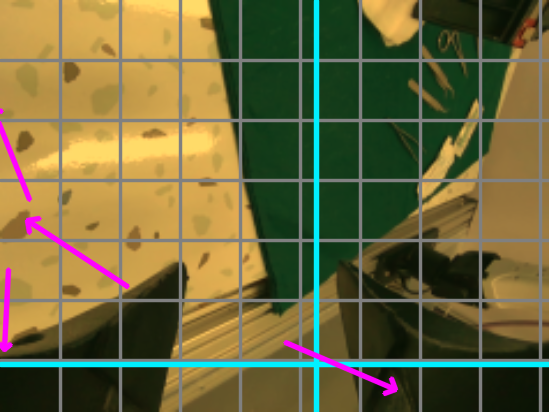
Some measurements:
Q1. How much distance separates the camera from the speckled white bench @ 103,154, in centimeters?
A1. About 22.1 cm from the camera.

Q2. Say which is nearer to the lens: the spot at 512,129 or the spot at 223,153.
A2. The spot at 223,153, I think.

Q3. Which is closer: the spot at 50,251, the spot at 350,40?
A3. The spot at 50,251 is nearer.

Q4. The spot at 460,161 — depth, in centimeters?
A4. I'd say 62.4 cm.

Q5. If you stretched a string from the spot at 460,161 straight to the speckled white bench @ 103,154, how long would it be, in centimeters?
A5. Straight line: 61.1 cm.

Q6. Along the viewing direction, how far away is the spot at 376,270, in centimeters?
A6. The camera is 55.9 cm from the spot at 376,270.

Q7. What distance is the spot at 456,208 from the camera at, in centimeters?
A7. 72.7 cm from the camera.

